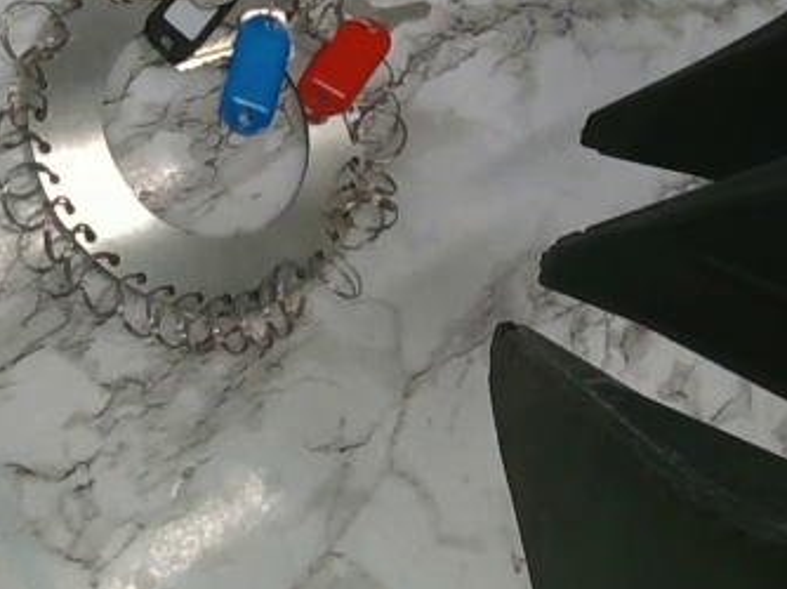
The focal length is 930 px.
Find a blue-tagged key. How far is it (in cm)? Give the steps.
Location: (265, 41)
Edge pixels: (244, 132), (271, 12)
Size in pixels = sqrt((271 - 244)^2 + (132 - 12)^2) = 123 px
Real size ≈ 4.9 cm
Distance from the camera = focal length * real size / size in pixels = 930 * 4.9 / 123 = 37.0 cm
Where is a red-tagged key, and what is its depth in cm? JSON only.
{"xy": [347, 60], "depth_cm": 37.3}
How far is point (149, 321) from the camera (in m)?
0.325
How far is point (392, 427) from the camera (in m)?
0.367
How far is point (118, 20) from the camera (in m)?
0.340
